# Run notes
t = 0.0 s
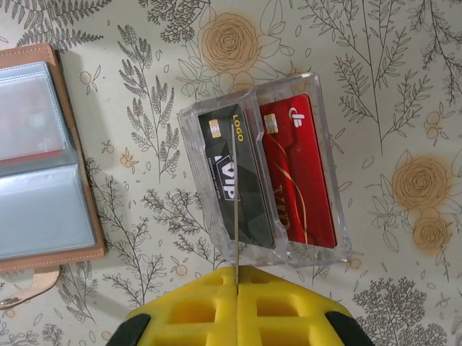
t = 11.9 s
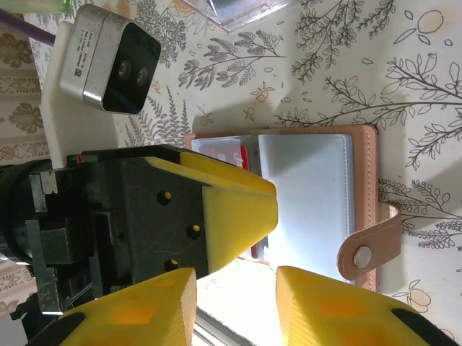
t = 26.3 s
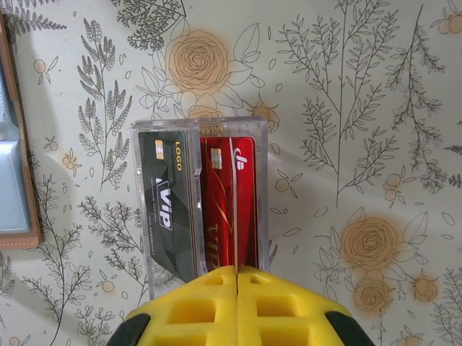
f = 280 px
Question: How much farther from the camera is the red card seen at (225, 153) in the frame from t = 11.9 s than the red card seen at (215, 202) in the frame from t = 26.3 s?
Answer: 5.6 centimeters

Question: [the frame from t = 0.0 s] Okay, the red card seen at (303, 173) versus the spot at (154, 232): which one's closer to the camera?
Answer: the red card seen at (303, 173)

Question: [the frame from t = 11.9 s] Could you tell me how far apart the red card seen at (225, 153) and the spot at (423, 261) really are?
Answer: 13.6 centimeters

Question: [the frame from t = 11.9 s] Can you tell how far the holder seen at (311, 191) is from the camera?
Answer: 16.7 centimeters

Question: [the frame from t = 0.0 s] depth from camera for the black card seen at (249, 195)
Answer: 16.9 centimeters

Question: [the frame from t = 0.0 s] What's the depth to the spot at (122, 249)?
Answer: 22.2 centimeters

